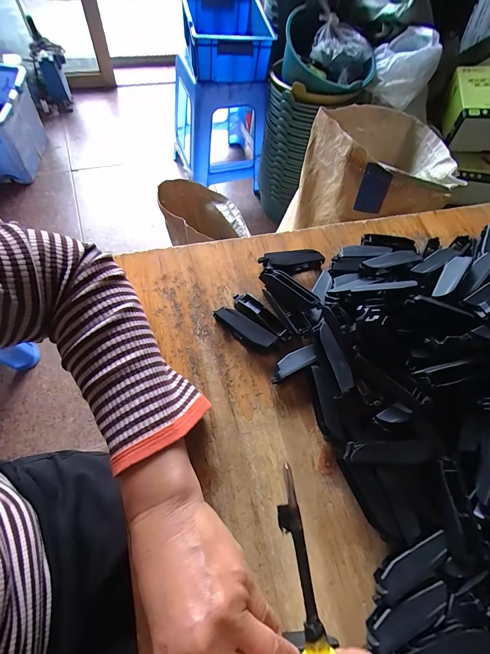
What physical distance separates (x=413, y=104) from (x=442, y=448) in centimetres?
114.5

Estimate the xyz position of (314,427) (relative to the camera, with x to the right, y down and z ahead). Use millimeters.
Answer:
(65, 93, 282)

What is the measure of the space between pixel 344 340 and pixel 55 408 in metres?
0.99

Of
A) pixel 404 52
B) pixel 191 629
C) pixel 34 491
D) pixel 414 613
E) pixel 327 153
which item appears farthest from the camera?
pixel 404 52

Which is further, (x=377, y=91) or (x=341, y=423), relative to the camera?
(x=377, y=91)

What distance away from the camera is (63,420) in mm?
942

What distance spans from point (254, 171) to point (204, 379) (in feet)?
4.33

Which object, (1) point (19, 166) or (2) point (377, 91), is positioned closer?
(2) point (377, 91)

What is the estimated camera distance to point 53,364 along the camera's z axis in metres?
1.00

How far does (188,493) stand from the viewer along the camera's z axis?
20.9cm

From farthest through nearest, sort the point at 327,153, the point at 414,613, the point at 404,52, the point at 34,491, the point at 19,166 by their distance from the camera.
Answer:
the point at 19,166 > the point at 404,52 > the point at 327,153 > the point at 34,491 > the point at 414,613

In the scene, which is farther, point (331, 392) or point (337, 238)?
point (337, 238)

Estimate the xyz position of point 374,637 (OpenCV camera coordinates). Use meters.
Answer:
(0.092, 0.220, 0.214)

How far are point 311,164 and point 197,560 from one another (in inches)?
28.81

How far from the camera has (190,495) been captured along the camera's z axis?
0.21 meters

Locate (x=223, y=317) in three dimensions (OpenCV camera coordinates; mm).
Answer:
(-22, -9, 305)

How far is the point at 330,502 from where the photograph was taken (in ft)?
0.85

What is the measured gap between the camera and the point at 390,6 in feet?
3.00

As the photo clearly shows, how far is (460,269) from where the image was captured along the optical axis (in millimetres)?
315

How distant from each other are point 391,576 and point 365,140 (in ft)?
3.01

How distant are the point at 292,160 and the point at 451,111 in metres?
0.53

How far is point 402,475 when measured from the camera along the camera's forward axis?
0.26 metres

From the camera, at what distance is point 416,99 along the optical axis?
3.159 feet
